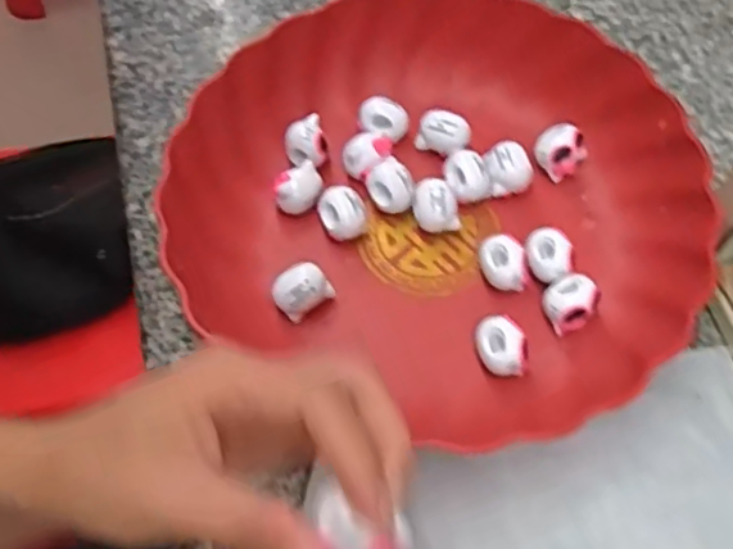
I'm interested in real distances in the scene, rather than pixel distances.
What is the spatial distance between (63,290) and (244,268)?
0.35 m

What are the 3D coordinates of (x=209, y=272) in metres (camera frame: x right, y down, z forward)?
(-0.073, -0.001, 0.360)

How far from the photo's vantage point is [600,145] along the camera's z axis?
397 millimetres

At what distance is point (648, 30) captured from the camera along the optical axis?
0.46 meters

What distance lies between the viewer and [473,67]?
0.42m

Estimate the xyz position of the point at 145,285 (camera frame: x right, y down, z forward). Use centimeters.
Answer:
(-10.9, 0.5, 37.8)

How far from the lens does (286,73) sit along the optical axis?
16.00 inches

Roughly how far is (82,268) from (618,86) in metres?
0.47

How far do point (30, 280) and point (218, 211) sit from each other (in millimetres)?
359

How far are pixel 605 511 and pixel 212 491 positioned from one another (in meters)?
0.18

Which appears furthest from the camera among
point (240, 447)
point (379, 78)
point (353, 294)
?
point (379, 78)

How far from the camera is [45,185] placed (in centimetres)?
62.8

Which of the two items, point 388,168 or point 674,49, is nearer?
point 388,168

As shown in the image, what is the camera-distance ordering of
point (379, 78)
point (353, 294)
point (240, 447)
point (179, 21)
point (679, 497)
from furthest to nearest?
point (179, 21) → point (379, 78) → point (353, 294) → point (679, 497) → point (240, 447)

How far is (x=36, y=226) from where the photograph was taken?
64.2cm

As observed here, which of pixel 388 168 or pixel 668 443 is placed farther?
pixel 388 168

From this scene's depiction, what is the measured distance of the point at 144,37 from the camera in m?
0.46

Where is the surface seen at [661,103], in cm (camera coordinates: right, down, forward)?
(14.2, -8.2, 36.9)

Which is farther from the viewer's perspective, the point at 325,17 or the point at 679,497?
the point at 325,17

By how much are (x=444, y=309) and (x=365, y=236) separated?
2.19 inches

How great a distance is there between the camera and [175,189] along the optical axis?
350mm

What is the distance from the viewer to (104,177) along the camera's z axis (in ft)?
2.08

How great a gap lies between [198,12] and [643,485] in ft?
1.20
